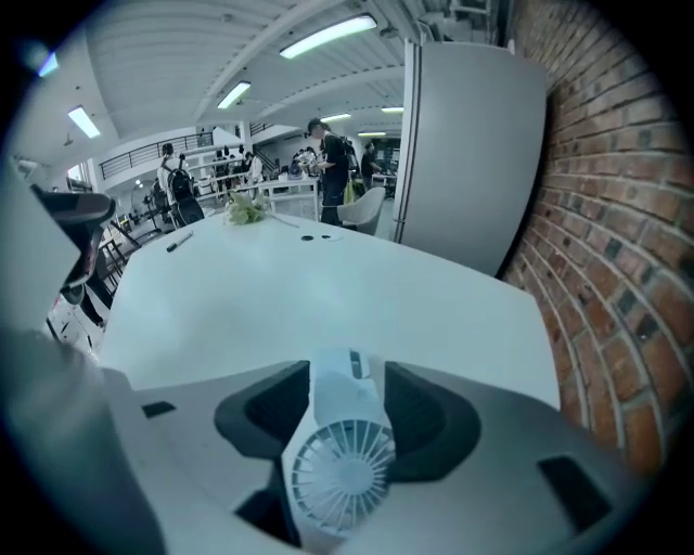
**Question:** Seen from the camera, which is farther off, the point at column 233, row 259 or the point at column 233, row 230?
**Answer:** the point at column 233, row 230

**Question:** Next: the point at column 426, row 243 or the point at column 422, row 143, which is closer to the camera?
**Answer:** the point at column 422, row 143

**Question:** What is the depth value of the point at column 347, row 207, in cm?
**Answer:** 118.8 centimetres

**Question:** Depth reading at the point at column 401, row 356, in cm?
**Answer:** 16.2 centimetres

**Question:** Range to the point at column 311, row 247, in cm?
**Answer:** 35.7 centimetres

